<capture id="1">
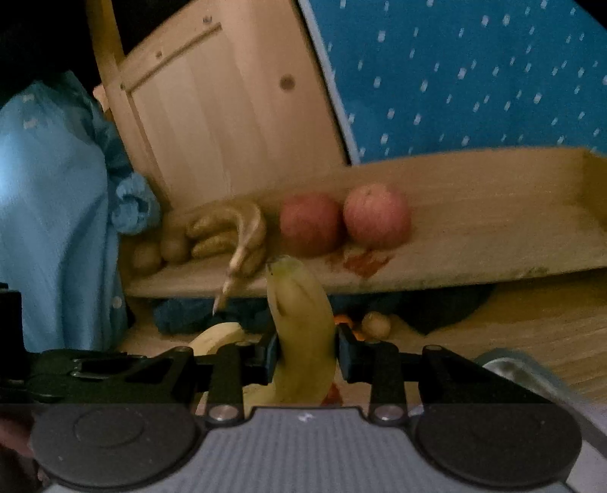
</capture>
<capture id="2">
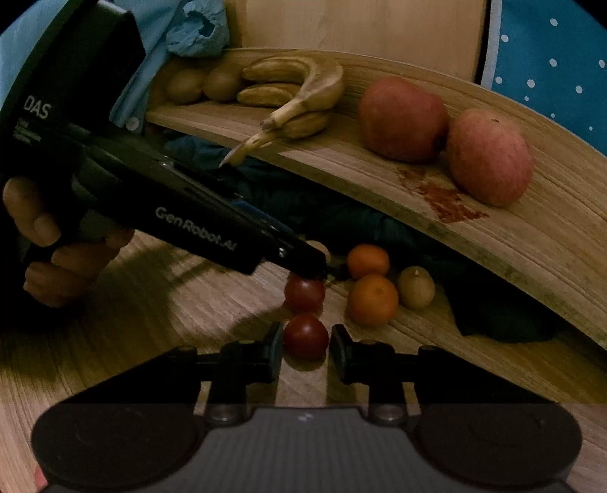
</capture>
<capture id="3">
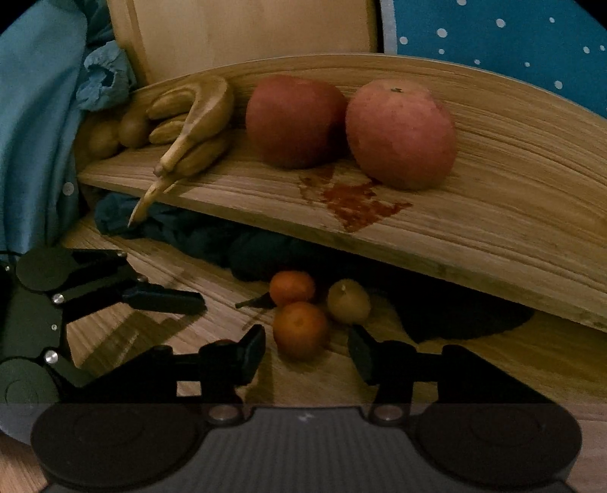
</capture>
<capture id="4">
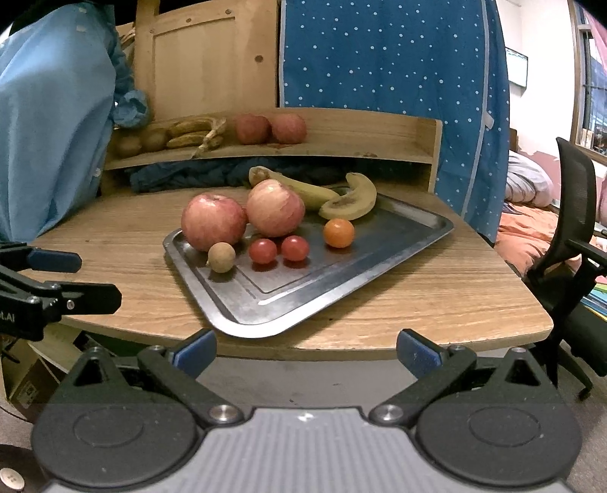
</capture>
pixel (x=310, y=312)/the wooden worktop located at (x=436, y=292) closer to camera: pixel (x=310, y=312)
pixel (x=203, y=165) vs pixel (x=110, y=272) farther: pixel (x=203, y=165)
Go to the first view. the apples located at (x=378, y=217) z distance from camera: 9 inches
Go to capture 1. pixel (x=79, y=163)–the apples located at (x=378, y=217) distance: 18 inches
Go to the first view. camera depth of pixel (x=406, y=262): 9 inches
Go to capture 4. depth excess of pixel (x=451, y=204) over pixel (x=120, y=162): 4 inches
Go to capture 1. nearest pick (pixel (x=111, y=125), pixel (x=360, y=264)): pixel (x=360, y=264)
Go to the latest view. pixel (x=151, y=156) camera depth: 18 inches
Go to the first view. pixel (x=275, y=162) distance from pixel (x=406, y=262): 8 inches
